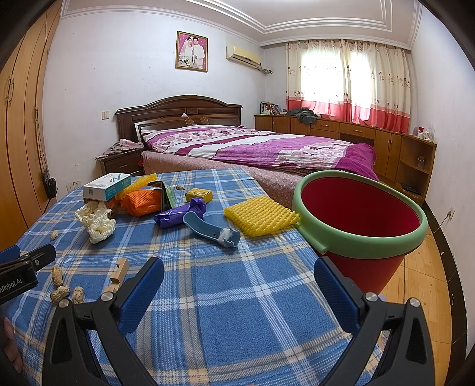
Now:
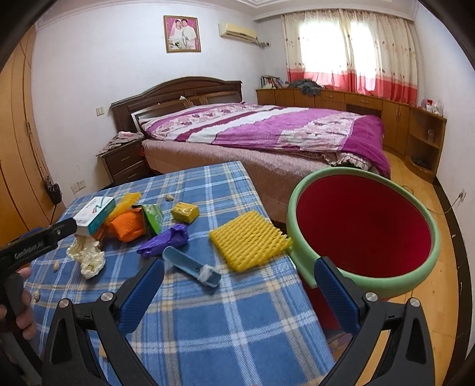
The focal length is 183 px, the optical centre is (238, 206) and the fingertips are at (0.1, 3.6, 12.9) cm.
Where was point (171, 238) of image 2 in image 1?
[189, 209]
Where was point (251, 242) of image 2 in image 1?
[265, 214]
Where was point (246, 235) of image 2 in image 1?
[260, 210]
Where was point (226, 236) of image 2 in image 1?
[241, 210]
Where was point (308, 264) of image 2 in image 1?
[315, 233]
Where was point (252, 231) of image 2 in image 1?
[265, 208]
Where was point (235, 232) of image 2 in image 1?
[250, 207]
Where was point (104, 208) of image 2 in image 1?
[122, 180]
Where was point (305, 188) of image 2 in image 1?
[307, 183]
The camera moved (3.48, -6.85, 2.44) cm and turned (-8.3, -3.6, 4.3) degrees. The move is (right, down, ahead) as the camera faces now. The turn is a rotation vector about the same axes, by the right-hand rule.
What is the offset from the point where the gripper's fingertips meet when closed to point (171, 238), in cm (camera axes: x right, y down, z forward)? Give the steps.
Match in image 1: (189, 209)
Lens distortion: small
With the camera's turn undone = (189, 209) rotated by (8.3, 3.6, -4.3) degrees = (200, 186)
Shift in y = 186 - 238 = -52 px
Pixels from centre = 186 - 206 = -20 px
Depth = (focal length * move down - pixels from centre * move ahead) / shift = (183 * (-6.85) - (-20) * 2.44) / (-52) = (-1253.55 - (-48.8)) / (-52) = -1204.75 / (-52) = 23.2 cm
Right of the camera: about -9.0 cm
Down from the camera: about 4.3 cm
Offset = (right, down, depth) - fingertips = (-9.0, 4.3, 23.2) - (0.1, 3.6, 12.9) = (-9.1, 0.7, 10.3) cm
Is that point where the fingertips would close? no
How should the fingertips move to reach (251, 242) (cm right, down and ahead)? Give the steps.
Match in image 1: (265, 214)
Lens distortion: small
With the camera's turn undone = (265, 214) rotated by (8.3, 3.6, -4.3) degrees = (277, 185)
Shift in y = 185 - 242 = -57 px
Pixels from centre = 185 - 206 = -21 px
Depth = (focal length * move down - pixels from centre * move ahead) / shift = (183 * (-6.85) - (-21) * 2.44) / (-57) = (-1253.55 - (-51.24)) / (-57) = -1202.31 / (-57) = 21.1 cm
Right of the camera: about 1.6 cm
Down from the camera: about 4.3 cm
Offset = (right, down, depth) - fingertips = (1.6, 4.3, 21.1) - (0.1, 3.6, 12.9) = (1.5, 0.7, 8.2) cm
Is that point where the fingertips would close? no
